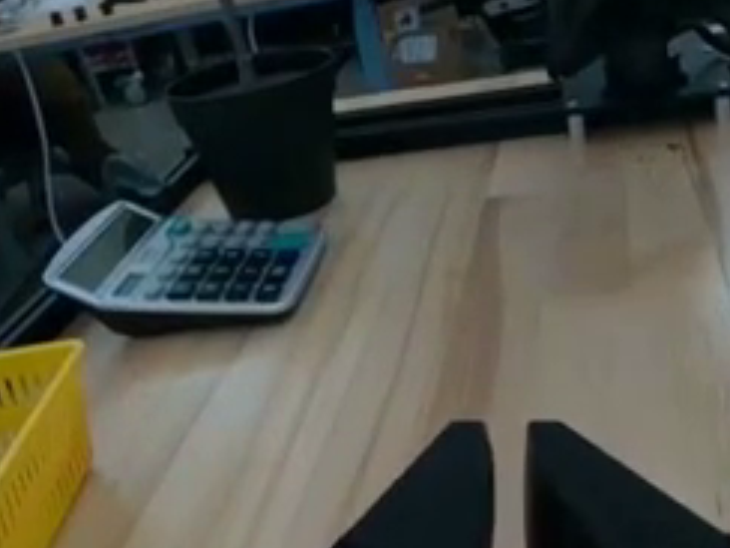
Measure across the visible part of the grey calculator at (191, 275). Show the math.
Real size ≈ 15.4 cm
Endpoints: (51, 258), (306, 290)
Apparent size = √((306 − 51)² + (290 − 258)²) = 257 px
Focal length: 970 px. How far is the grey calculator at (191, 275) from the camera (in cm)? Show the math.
Depth = focal length × real size / apparent size = 970 × 15.4 / 257 = 58.1 cm
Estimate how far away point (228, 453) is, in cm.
44.0
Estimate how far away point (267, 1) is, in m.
2.263
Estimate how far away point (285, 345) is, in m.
0.522
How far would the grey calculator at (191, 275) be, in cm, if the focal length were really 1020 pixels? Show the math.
Depth = focal length × real size / apparent size = 1020 × 15.4 / 257 = 61.1 cm
